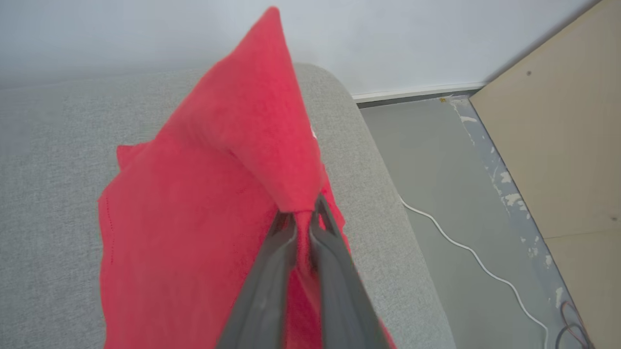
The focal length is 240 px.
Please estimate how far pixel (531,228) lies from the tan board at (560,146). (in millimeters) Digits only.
285
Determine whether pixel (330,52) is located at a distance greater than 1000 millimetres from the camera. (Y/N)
N.
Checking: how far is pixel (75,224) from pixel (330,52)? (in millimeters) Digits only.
476
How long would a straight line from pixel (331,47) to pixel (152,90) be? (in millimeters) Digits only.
335
